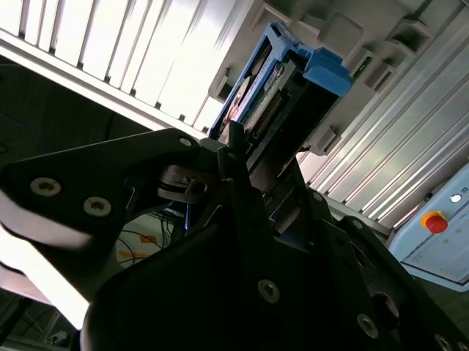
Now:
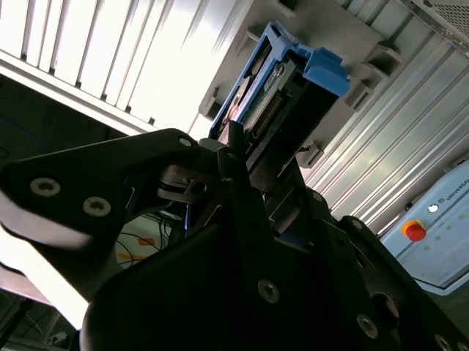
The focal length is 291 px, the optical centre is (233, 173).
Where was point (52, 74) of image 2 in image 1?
[52, 53]
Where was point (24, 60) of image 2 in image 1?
[22, 38]
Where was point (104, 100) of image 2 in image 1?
[107, 82]
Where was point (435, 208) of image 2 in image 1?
[458, 198]
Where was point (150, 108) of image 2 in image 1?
[156, 92]
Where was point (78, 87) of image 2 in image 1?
[80, 68]
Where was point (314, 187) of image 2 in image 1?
[329, 176]
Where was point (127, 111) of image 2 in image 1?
[132, 94]
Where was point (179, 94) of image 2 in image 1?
[187, 76]
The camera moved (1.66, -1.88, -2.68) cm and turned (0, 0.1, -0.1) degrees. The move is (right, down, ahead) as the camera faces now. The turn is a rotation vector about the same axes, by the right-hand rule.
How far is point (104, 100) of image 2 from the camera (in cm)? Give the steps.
Match in image 1: (107, 82)
Lens distortion: small
Without the rotation = (107, 82) rotated by (0, -0.1, 0.1) degrees = (107, 82)
Shift in y = 82 - 100 = -18 px
Pixels from centre = 82 - 173 = -91 px
Depth = (focal length * move down - pixels from centre * move ahead) / shift = (291 * (-1.88) - (-91) * (-2.68)) / (-18) = (-547.08 - 243.88) / (-18) = -790.96 / (-18) = 43.9 cm
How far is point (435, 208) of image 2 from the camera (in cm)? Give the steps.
Match in image 1: (458, 198)
Lens distortion: small
Without the rotation = (458, 198) rotated by (0, -0.1, 0.1) degrees = (457, 198)
Shift in x = 457 - 435 = 22 px
Pixels from centre = 457 - 233 = 224 px
Depth = (focal length * move right - pixels from centre * move ahead) / shift = (291 * 1.66 - 224 * (-2.68)) / 22 = (483.06 - (-600.32)) / 22 = 1083.38 / 22 = 49.2 cm
